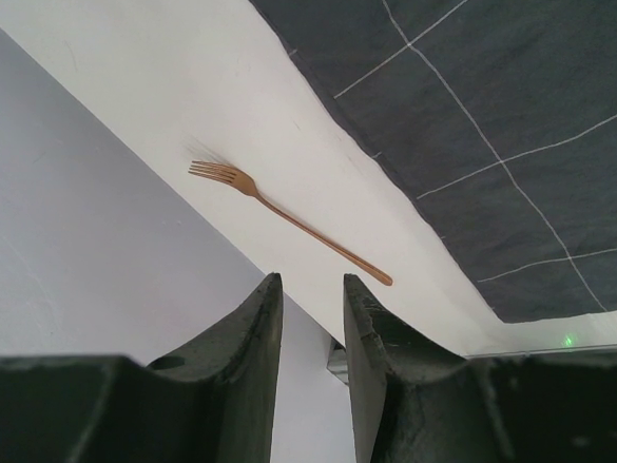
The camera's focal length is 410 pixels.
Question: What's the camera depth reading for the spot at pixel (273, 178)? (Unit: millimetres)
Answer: 358 mm

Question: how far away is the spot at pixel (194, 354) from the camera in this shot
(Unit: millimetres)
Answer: 78 mm

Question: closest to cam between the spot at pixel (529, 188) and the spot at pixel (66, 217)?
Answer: the spot at pixel (529, 188)

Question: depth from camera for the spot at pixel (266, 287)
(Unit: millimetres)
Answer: 127 mm

